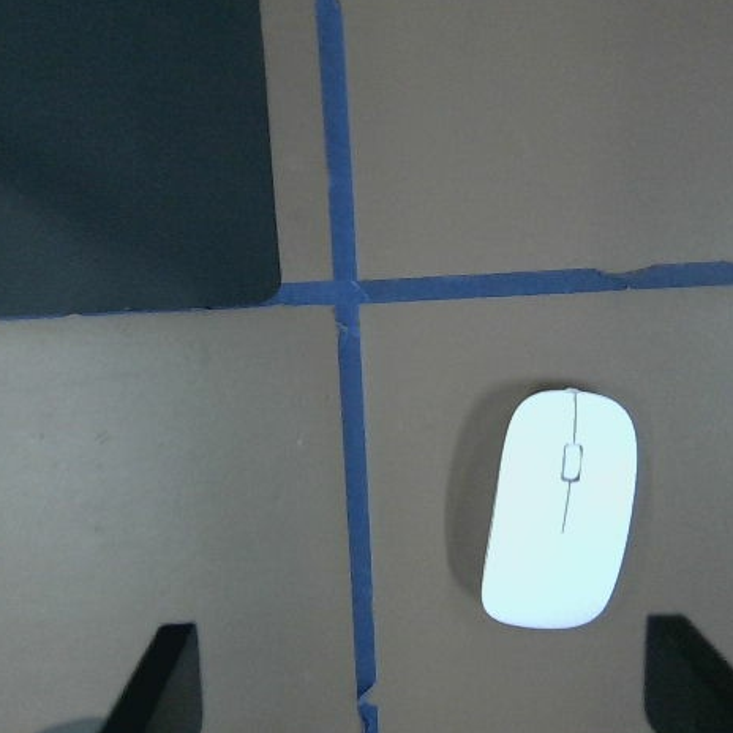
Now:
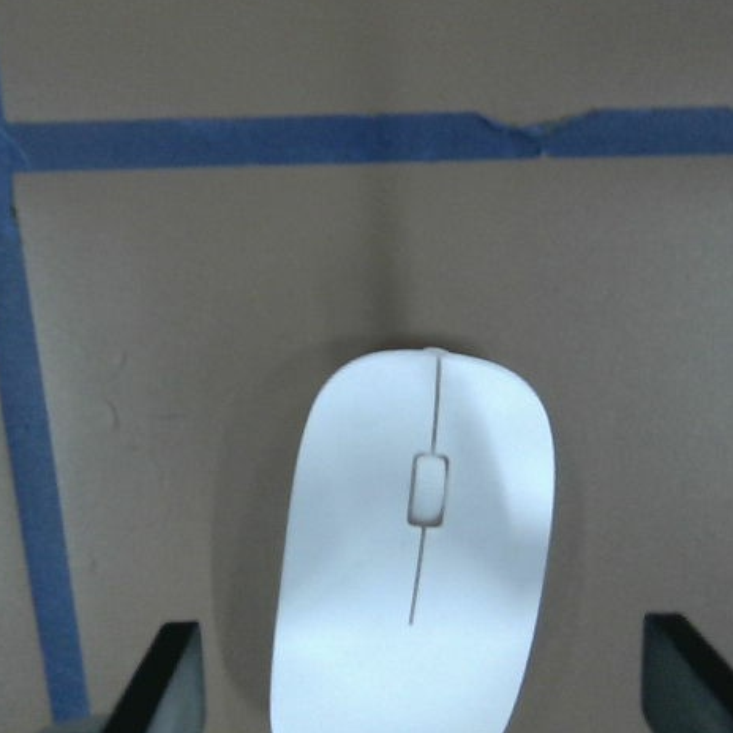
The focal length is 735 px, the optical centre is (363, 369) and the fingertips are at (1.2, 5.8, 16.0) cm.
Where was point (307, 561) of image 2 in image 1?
[508, 499]
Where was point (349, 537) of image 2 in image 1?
[529, 487]
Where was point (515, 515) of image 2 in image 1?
[617, 475]
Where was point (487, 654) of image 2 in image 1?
[602, 550]
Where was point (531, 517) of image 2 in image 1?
[625, 476]
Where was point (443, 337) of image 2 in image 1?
[575, 382]
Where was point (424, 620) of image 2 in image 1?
[569, 530]
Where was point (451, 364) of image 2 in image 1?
[582, 397]
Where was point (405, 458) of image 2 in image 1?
[559, 446]
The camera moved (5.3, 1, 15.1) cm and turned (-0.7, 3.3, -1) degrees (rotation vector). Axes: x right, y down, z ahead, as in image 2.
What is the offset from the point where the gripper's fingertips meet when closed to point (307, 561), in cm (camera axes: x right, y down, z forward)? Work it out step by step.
Same point in image 1: (508, 499)
Lens distortion: small
Corrected for the turn = (508, 499) rotated by (0.7, -3.3, 1) degrees = (462, 491)
Disparity in x = 462 - 307 = 155 px
Pixels from centre = 462 - 363 = 99 px
Depth = (focal length * move right - pixels from centre * move ahead) / disparity = (735 * 5.3 - 99 * 15.1) / 155 = (3895.5 - 1494.9) / 155 = 2400.6 / 155 = 15.5 cm
Right of the camera = (x - centre x) * depth / focal length = (307 - 363) * 15.5 / 735 = -1.2 cm
Down from the camera = (y - centre y) * depth / focal length = (561 - 369) * 15.5 / 735 = 4.0 cm
Offset = (right, down, depth) - fingertips = (-1.2, 4.0, 15.5) - (1.2, 5.8, 16.0) = (-2.4, -1.8, -0.5) cm
Would the fingertips close on that exact spot? no
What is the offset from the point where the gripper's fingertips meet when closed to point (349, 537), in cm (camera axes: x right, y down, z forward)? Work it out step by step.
Same point in image 1: (529, 487)
Lens distortion: small
Corrected for the turn = (529, 487) rotated by (0.7, -3.3, 1) degrees = (483, 479)
Disparity in x = 483 - 349 = 134 px
Pixels from centre = 483 - 363 = 120 px
Depth = (focal length * move right - pixels from centre * move ahead) / disparity = (735 * 5.3 - 120 * 15.1) / 134 = (3895.5 - 1812) / 134 = 2083.5 / 134 = 15.5 cm
Right of the camera = (x - centre x) * depth / focal length = (349 - 363) * 15.5 / 735 = -0.3 cm
Down from the camera = (y - centre y) * depth / focal length = (537 - 369) * 15.5 / 735 = 3.5 cm
Offset = (right, down, depth) - fingertips = (-0.3, 3.5, 15.5) - (1.2, 5.8, 16.0) = (-1.5, -2.3, -0.5) cm
Would the fingertips close on that exact spot? no
